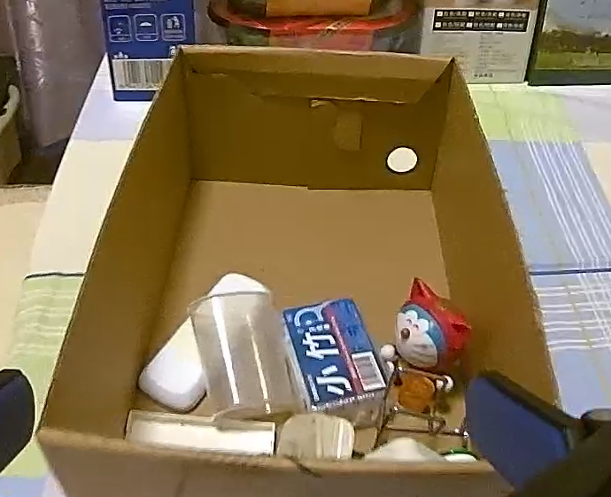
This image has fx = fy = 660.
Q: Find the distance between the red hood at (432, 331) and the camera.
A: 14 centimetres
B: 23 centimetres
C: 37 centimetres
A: C
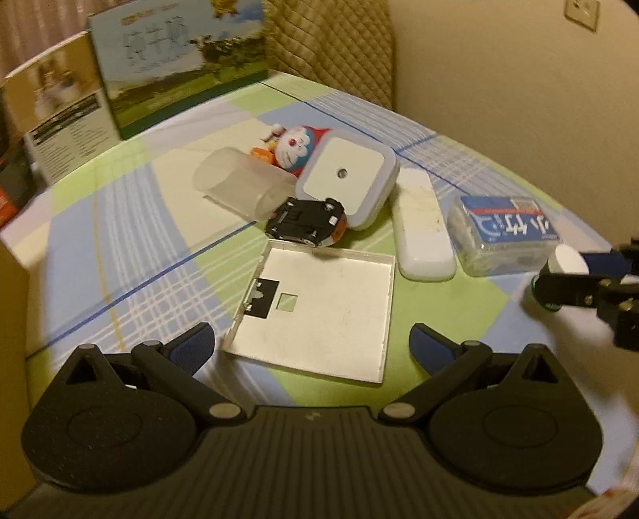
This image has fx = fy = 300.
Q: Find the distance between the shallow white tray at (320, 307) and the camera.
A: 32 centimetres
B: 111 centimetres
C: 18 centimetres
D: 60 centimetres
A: C
